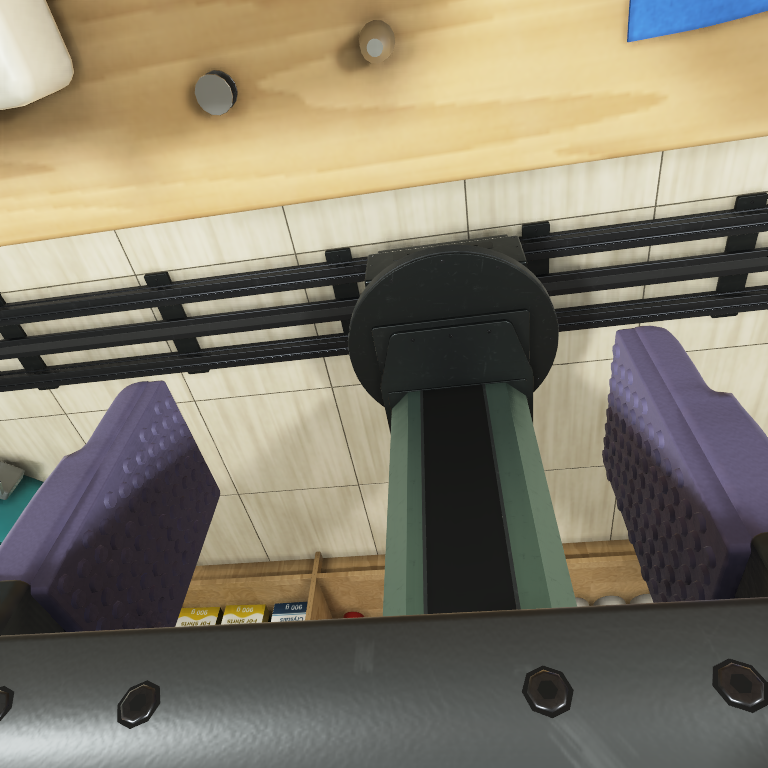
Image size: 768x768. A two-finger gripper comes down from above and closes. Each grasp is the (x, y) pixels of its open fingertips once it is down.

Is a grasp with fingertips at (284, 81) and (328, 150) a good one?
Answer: No

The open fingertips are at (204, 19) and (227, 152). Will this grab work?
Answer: Yes

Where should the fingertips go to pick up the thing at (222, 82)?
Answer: [[191, 54], [244, 125]]

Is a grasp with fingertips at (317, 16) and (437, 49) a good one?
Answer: Yes

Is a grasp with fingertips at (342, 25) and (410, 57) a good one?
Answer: Yes

